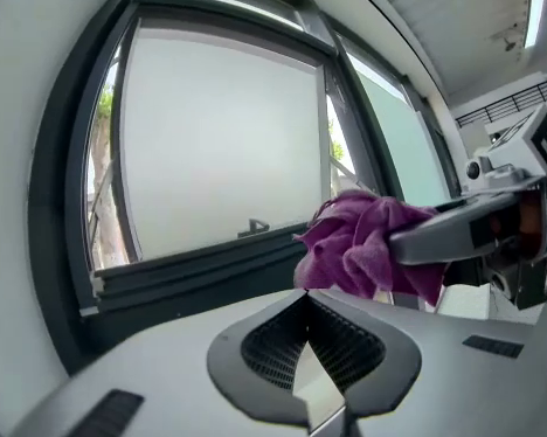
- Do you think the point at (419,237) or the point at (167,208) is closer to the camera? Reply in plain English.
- The point at (419,237) is closest.
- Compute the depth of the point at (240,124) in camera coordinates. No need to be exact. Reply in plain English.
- That's 0.55m.
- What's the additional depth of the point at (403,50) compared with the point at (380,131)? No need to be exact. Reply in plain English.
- Something like 0.46m.
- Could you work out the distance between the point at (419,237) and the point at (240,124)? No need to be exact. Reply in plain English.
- 0.60m
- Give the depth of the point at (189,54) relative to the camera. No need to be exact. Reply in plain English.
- The camera is 0.43m from the point at (189,54).
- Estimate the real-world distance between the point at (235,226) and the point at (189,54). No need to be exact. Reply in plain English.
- approx 0.60m
